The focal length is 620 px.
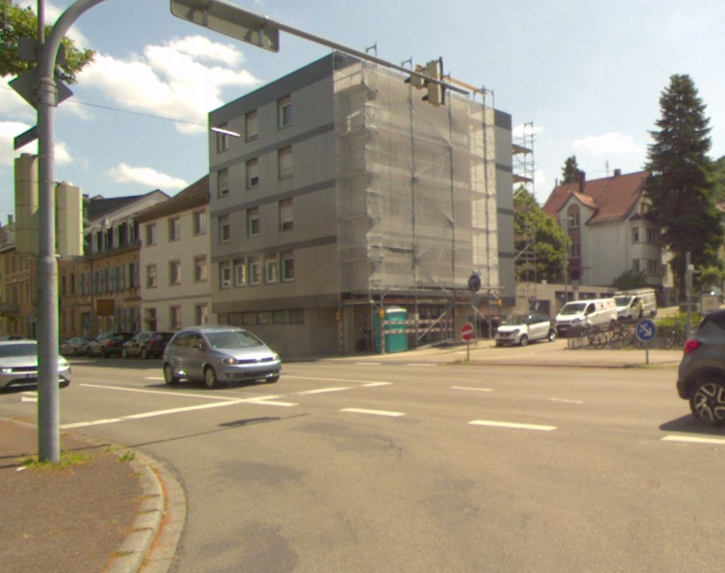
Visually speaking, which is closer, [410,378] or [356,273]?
[410,378]

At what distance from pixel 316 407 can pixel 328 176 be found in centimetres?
2156

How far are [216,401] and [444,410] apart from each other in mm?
6348

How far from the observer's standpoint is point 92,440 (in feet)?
37.7

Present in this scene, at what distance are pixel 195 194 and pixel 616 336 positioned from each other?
35300mm

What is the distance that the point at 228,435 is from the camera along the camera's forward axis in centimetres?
1059

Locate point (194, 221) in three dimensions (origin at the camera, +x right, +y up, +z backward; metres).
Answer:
(-9.86, 4.14, -46.55)

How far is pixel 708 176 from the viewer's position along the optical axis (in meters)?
51.8

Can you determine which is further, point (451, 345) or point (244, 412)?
point (451, 345)

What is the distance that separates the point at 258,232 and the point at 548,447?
3335 cm

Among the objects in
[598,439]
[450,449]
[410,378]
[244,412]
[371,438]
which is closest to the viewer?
[598,439]

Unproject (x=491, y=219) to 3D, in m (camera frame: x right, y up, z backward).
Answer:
(7.28, 3.83, -34.87)

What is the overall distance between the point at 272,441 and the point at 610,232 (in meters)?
52.5

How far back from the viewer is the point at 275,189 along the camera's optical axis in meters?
37.2

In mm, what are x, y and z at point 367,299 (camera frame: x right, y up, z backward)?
(549, -649, -32695)

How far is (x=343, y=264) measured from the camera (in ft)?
104

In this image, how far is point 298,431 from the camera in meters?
10.4

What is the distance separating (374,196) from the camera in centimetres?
3039

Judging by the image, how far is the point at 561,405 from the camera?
10.5 metres

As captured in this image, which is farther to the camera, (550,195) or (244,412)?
(550,195)

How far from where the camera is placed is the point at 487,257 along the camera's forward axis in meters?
34.5

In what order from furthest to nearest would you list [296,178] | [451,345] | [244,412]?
[296,178]
[451,345]
[244,412]

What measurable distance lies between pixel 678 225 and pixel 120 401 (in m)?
49.2
